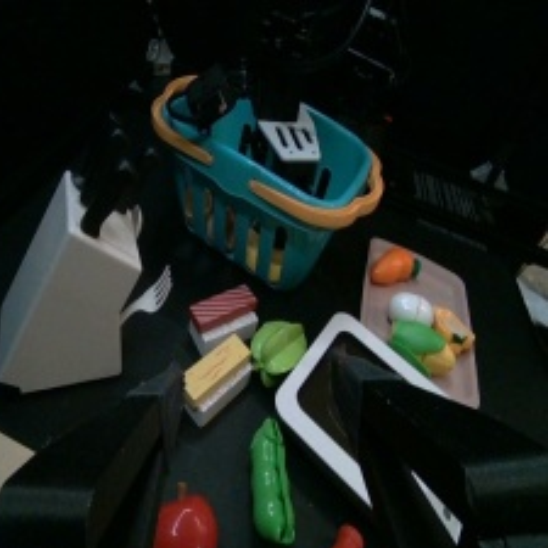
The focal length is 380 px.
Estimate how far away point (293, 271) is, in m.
0.394
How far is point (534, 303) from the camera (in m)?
0.672
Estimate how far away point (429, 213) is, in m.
0.555
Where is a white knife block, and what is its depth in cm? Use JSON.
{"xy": [59, 315], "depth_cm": 28.3}
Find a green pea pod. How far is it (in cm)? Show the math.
Location: (274, 517)
Edges: (251, 484), (285, 481)
Size in the image = sqrt((285 - 251)^2 + (484 - 481)^2) = 34 px
Physical size: about 2.5 cm
Distance from the camera = focal length * physical size / size in the image = 380 * 2.5 / 34 = 27.9 cm
